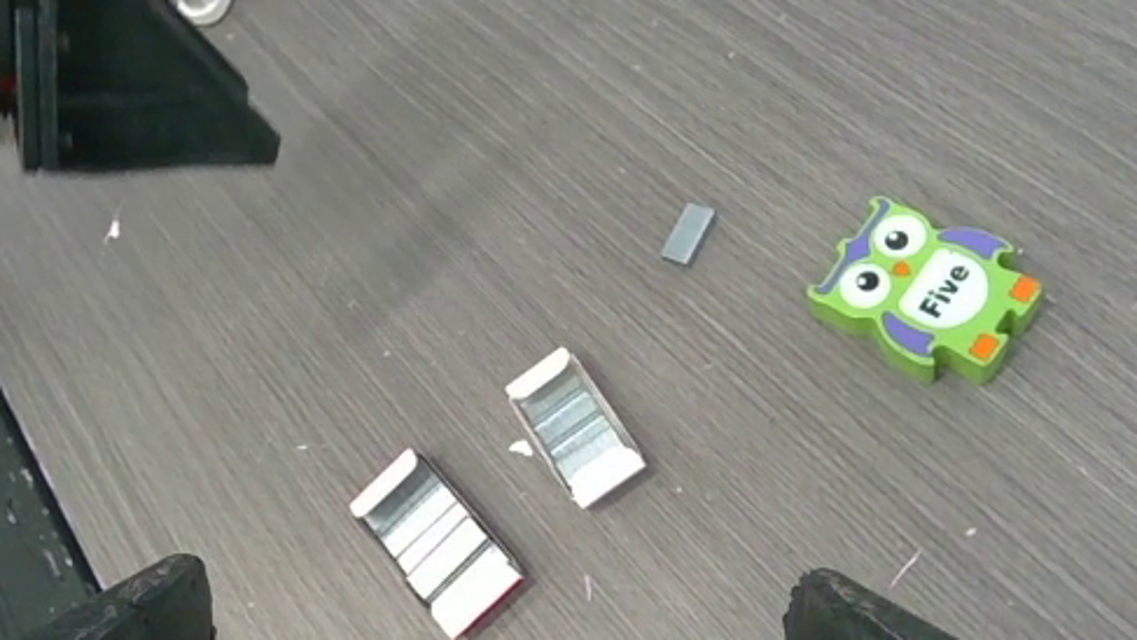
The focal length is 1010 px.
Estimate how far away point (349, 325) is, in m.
0.462
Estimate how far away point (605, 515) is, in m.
0.391
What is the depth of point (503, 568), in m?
0.388
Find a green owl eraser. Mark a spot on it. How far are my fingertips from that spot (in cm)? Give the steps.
Where the fingertips would meet: pixel (487, 557), depth ≈ 14.9 cm
Green owl eraser: pixel (930, 293), depth ≈ 36.0 cm
Ahead = object depth - fingertip depth = 36.0 - 14.9 = 21.1 cm
Right of the fingertips ≈ 15.4 cm
Down from the fingertips ≈ -6.9 cm
Total distance = √(ahead² + right² + down²) = √(21.1² + 15.4² + (-6.9)²) = 27.0 cm
